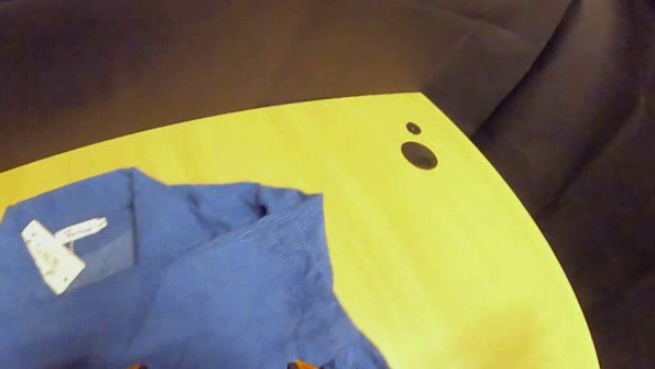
Calculate the distance from the point at [302, 258] to the point at [316, 321]. Answer in mm. Roughly is fine.
Answer:
66 millimeters
please estimate depth for the point at [146, 87]
Answer in mm. Roughly is fine.
Answer:
313 millimeters
Estimate the distance between the camera and the point at [302, 258]. Answer in mm. Roughly is fine.
Answer:
313 millimeters
If I'm looking through this camera, how far away is the point at [320, 100] in mm? Roughly is fine.
Answer:
510 millimeters
Which one is closer to the lens, the point at [216, 239] or the point at [471, 317], in this image?
Answer:
the point at [216, 239]
Tell me how far into the scene the point at [316, 321] sits, measured from the camera. Answer in mm. Roughly is fine.
Answer:
284 millimeters
I'd like to know the distance between the point at [320, 100] and the point at [471, 317]. Answer in mm. Roughly is fine.
Answer:
378 millimeters
